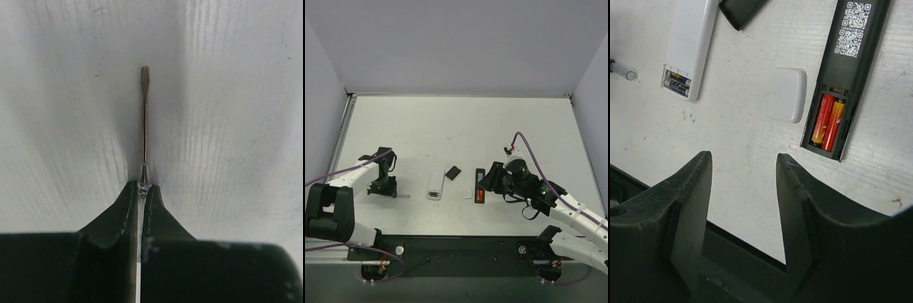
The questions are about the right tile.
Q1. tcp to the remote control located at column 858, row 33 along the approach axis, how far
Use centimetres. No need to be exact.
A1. 12 cm or so.

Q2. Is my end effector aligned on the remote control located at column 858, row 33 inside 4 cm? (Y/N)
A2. N

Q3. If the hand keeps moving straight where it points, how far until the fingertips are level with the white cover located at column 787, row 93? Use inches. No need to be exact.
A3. 5 in more.

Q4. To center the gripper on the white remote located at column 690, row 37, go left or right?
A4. Easy: left.

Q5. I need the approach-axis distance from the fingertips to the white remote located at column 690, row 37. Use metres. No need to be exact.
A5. About 0.20 m along the axis.

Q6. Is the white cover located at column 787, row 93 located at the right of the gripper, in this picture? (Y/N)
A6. Y

